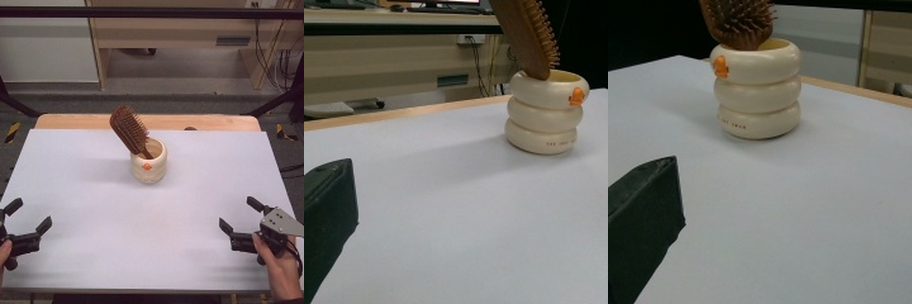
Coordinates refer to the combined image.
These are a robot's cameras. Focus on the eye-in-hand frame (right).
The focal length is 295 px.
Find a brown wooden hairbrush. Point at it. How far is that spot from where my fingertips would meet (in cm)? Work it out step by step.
Where the fingertips would meet: at (814, 165), depth ≈ 11.2 cm
Brown wooden hairbrush: at (734, 12), depth ≈ 31.8 cm
Forward = object depth − fingertip depth = 31.8 − 11.2 = 20.6 cm
Right of the fingertips ≈ -7.1 cm
Down from the fingertips ≈ -15.4 cm
Distance = √(forward² + right² + down²) = √(20.6² + (-7.1)² + (-15.4)²) = 26.7 cm
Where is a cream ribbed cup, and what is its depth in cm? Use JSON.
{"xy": [757, 88], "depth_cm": 31.1}
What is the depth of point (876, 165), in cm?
29.8
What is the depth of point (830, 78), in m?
1.646
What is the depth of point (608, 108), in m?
0.423
